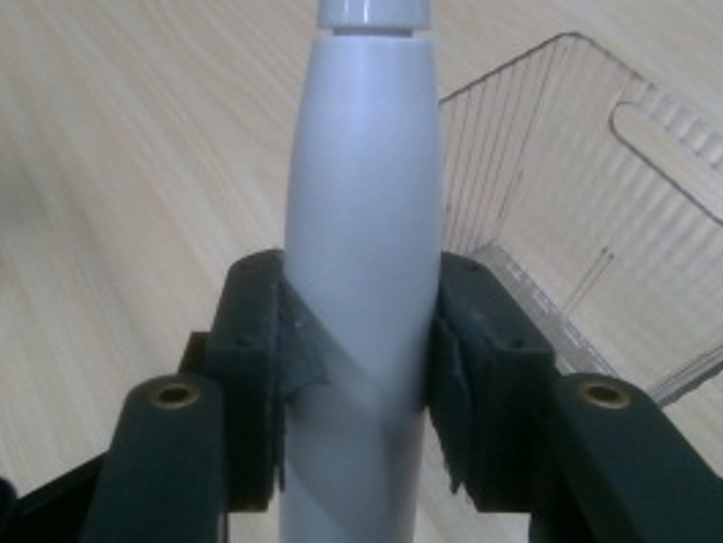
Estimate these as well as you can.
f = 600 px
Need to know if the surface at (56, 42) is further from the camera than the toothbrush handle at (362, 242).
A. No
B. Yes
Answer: B
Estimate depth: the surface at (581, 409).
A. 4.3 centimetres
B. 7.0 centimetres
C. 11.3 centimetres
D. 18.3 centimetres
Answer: B
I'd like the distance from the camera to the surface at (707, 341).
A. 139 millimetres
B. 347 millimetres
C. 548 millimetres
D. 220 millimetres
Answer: D
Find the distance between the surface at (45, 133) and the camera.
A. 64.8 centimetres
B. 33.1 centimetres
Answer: B
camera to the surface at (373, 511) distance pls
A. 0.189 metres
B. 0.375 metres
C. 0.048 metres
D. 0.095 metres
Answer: D
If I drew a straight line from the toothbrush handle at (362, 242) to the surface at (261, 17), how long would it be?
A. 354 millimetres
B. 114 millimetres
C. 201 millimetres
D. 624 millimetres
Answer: A
